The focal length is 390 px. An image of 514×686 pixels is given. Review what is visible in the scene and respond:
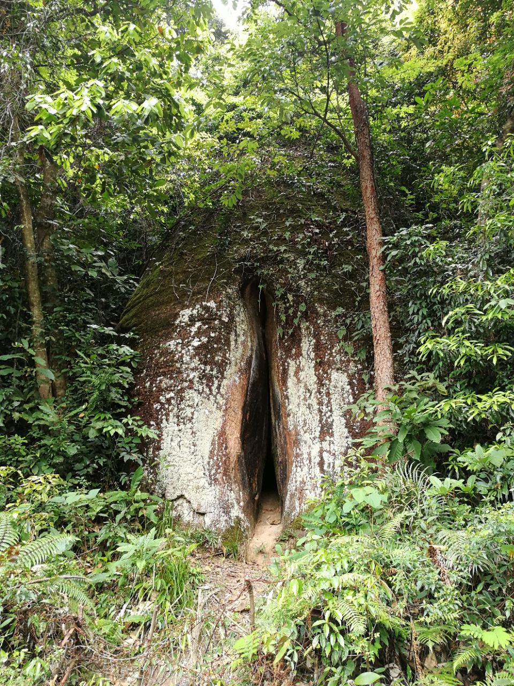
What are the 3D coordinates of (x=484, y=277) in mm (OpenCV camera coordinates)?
(2517, -719, 4281)

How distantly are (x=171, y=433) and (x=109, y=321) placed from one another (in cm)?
262

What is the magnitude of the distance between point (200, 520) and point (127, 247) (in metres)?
5.81

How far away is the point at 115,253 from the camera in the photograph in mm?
7973

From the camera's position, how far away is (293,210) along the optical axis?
717 centimetres

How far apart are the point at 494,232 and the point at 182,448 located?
183 inches

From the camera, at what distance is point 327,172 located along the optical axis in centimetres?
810

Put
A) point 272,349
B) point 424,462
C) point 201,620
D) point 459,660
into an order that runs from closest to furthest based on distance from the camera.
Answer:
point 459,660 → point 201,620 → point 424,462 → point 272,349

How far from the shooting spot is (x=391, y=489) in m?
3.58

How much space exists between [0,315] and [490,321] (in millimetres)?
5915

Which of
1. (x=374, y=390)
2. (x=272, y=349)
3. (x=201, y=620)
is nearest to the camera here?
(x=201, y=620)

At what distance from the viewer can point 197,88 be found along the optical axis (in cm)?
963

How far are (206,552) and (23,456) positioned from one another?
2451 mm

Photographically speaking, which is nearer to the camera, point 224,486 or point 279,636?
point 279,636

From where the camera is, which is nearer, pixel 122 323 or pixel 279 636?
pixel 279 636

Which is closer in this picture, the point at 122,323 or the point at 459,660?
the point at 459,660

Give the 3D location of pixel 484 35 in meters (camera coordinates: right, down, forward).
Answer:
(3.86, -5.20, 6.56)

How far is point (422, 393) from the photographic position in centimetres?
427

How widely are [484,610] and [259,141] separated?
790 centimetres

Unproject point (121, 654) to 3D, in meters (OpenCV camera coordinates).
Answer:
(-1.02, 2.34, 2.92)

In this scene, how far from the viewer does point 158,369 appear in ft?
19.3

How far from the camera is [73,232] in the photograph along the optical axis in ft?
20.0

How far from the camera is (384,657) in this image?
263 cm
